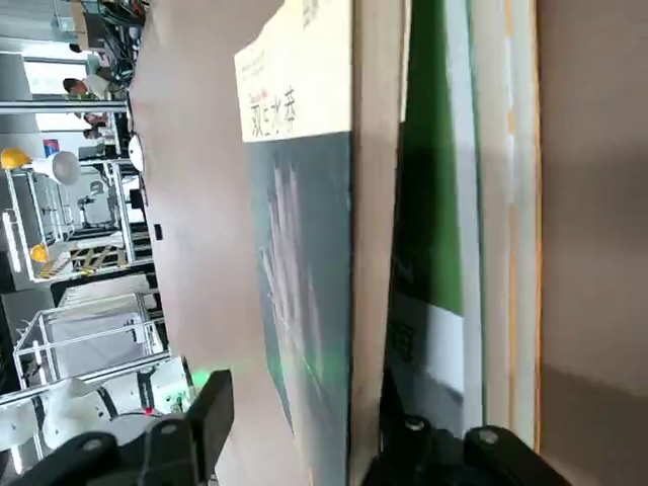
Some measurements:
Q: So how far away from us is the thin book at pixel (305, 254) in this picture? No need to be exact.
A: Close to 15 cm.
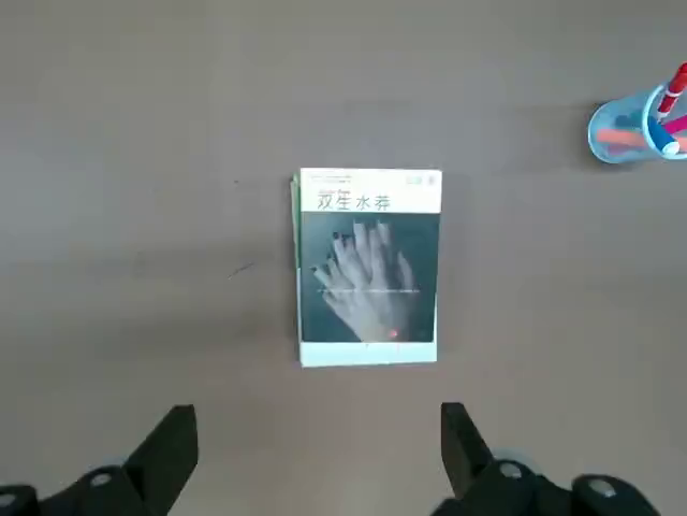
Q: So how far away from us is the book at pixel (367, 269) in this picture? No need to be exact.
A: Close to 50 cm.
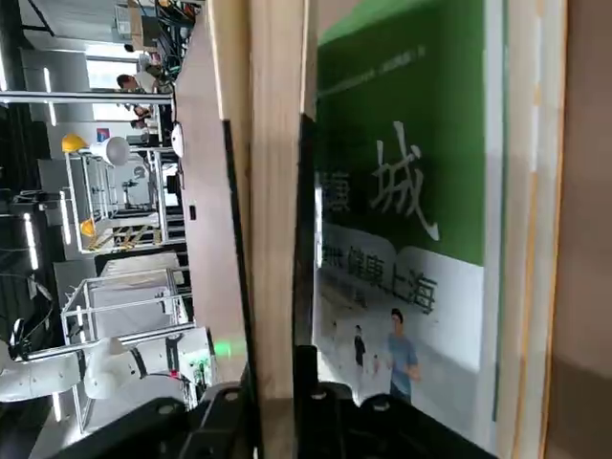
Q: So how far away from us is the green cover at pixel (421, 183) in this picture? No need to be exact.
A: Close to 15 cm.
